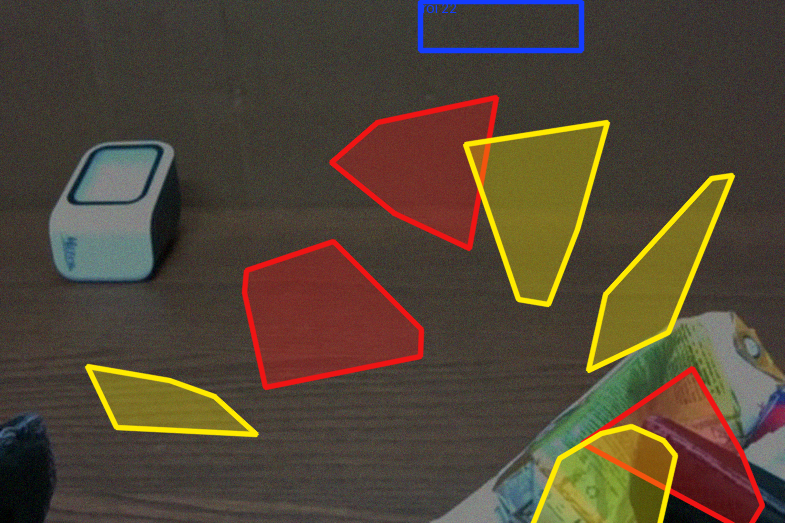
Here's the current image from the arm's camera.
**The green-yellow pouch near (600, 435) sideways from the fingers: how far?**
right by 9.5 centimetres

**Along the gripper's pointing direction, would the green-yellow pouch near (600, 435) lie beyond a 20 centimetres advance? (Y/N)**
N

